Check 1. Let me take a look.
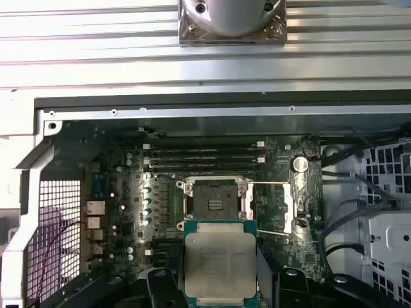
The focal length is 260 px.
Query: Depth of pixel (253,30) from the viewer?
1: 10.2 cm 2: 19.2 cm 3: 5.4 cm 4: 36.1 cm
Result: 4
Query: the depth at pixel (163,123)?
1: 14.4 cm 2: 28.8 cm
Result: 2
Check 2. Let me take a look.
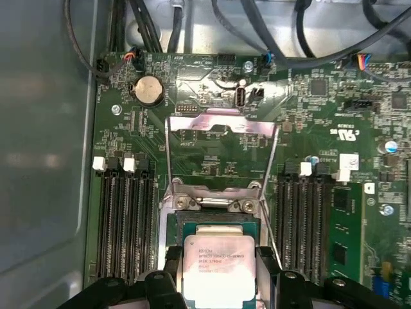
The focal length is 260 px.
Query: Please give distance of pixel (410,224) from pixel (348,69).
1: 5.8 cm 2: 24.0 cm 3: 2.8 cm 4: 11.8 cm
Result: 4
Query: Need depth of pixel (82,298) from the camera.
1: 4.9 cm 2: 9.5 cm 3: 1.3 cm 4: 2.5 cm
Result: 2
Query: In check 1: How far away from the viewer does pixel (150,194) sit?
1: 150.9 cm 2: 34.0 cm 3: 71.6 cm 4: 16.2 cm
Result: 2
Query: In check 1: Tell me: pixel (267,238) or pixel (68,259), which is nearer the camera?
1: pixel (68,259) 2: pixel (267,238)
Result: 1
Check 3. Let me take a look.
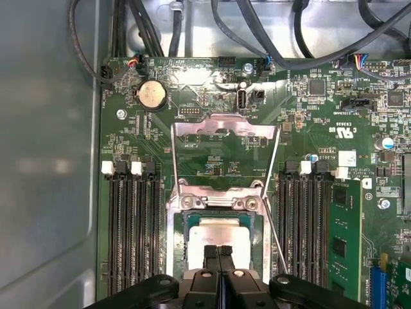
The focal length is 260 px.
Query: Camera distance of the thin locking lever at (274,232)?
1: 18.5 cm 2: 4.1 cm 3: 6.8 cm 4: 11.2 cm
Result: 1
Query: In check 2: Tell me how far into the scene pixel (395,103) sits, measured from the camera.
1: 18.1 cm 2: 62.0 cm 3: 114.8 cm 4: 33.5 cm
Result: 1
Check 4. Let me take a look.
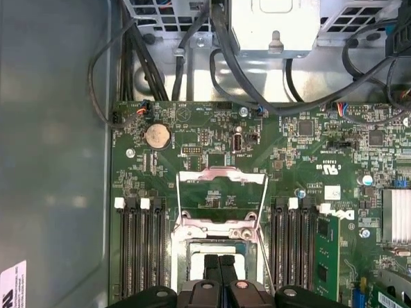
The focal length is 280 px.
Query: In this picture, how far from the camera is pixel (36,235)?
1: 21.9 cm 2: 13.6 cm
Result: 2
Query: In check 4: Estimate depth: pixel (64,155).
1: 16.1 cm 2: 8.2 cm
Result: 1
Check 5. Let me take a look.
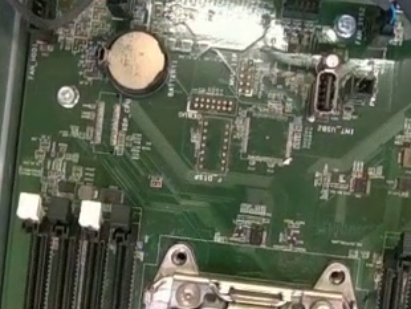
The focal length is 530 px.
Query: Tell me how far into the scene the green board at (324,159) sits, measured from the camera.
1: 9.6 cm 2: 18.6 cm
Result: 2
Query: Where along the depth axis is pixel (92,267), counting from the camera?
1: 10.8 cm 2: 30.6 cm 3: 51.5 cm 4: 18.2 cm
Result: 4
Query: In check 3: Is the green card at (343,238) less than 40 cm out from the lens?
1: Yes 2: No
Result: 1
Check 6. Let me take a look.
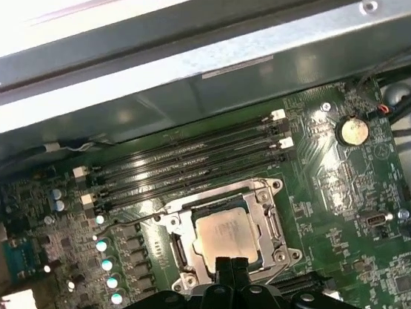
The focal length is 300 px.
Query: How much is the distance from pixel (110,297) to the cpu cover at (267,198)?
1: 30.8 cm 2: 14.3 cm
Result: 2
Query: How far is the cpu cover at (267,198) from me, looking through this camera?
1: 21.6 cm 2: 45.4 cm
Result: 1
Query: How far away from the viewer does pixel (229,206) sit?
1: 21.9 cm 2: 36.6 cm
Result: 1
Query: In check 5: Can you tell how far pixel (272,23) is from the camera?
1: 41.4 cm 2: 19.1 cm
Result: 2
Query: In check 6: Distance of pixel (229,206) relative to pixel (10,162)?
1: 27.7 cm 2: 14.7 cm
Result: 2
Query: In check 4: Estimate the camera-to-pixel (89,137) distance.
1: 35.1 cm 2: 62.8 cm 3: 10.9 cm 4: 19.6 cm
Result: 4
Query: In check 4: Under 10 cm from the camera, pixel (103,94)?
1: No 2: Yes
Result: 1
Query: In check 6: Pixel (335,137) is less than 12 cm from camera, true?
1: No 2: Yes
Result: 1
